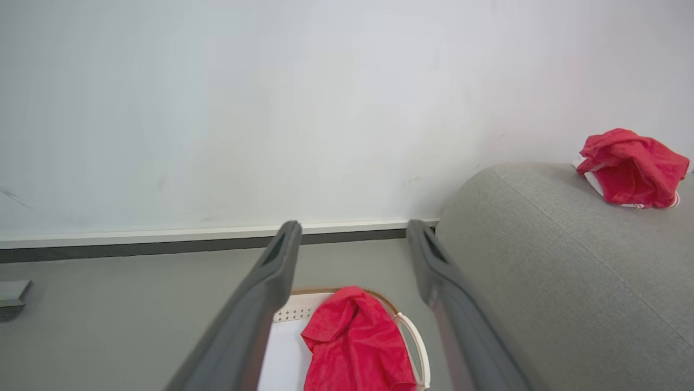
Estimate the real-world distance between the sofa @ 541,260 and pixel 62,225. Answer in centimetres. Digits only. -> 92.7
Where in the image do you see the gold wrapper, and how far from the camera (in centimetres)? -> No gold wrapper visible
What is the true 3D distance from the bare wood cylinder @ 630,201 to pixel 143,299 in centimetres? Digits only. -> Not in this picture
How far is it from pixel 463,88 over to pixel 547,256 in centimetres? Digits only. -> 38.2
